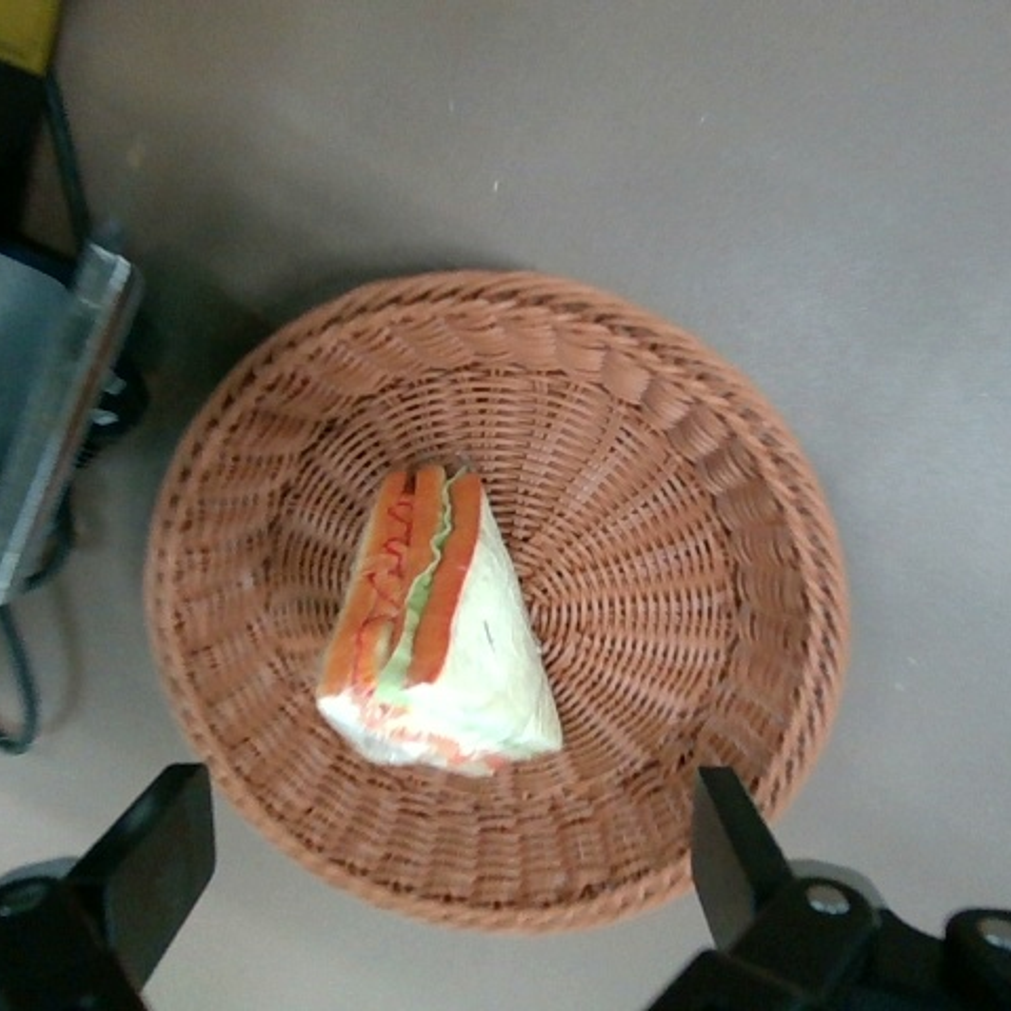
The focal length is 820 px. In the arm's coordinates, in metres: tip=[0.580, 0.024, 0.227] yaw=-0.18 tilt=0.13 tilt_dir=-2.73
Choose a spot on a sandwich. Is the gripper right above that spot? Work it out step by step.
Sandwich: at (441, 635)
Where the gripper would land: (539, 525)
Gap right in the picture ~ -0.025 m
Gap up in the picture ~ -0.014 m
Picture right, in the arm's axes = (cos(yaw), sin(yaw)) = (cos(-0.18), sin(-0.18)) = (0.984, -0.179)
Picture up, in the arm's axes = (-sin(yaw), cos(yaw)) = (0.179, 0.984)
Move = gap right * picture right + gap up * picture up = -0.025 * (0.984, -0.179) + (-0.014) * (0.179, 0.984) = (-0.027, -0.009) m
Goal = tip + move = (0.580, 0.024) + (-0.027, -0.009) = (0.553, 0.015) m
Length of the move = sqrt((-0.027)**2 + (-0.009)**2) = 0.028 m
Lined up (within 0.02 m)? 0.028 >= 0.02, so no
